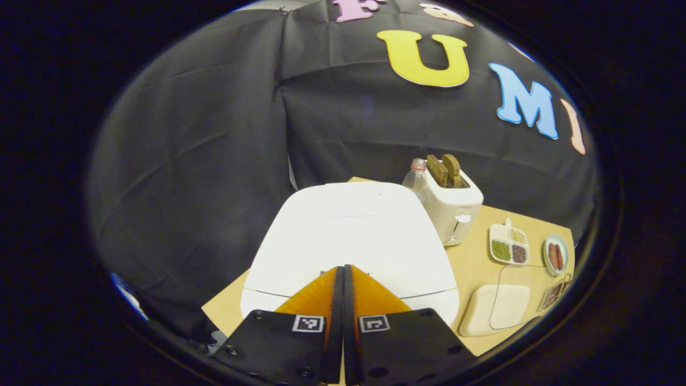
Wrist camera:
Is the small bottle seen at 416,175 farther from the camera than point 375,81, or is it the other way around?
Point 375,81

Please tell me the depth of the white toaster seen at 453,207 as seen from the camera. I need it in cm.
31.9 cm

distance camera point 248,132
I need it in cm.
63.4 cm

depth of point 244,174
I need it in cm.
68.3 cm

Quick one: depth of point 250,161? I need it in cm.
69.0 cm

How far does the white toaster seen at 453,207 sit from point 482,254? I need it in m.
0.212 m

